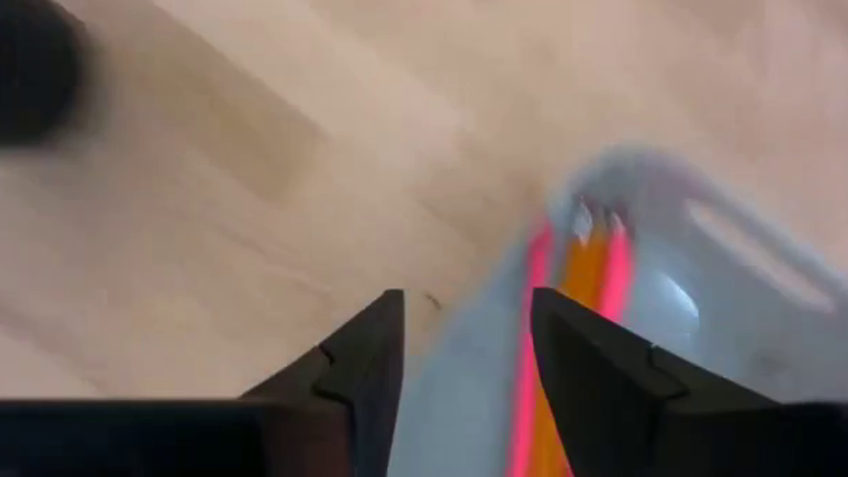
gripper pushed 200 mm where it points... still short of the pink pencil seen at [540, 245]? no
In this wrist-cam shot, is the pink pencil seen at [540, 245] on the left or the right side of the fingers? right
